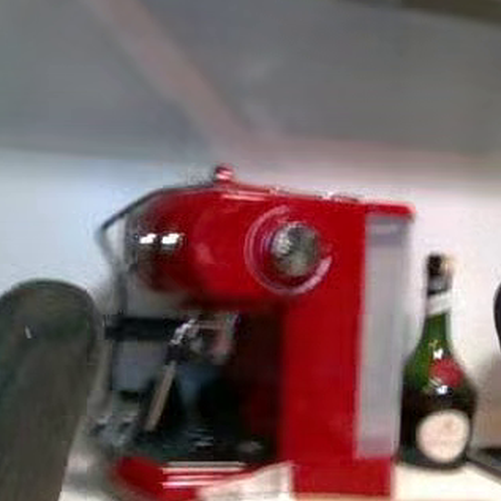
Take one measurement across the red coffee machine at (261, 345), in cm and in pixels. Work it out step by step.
True size ≈ 23.2 cm
Opposite edges: (259, 463), (266, 188)
Apparent size = √((266 − 259)² + (463 − 188)²) = 275 px
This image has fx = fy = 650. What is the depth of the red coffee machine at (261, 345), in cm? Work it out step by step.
Depth = focal length × true size / apparent size = 650 × 23.2 / 275 = 54.8 cm
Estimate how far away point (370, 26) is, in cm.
84.4
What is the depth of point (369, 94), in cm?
84.0
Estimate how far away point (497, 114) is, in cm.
87.9
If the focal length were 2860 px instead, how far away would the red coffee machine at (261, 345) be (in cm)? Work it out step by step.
Depth = focal length × true size / apparent size = 2860 × 23.2 / 275 = 241.3 cm
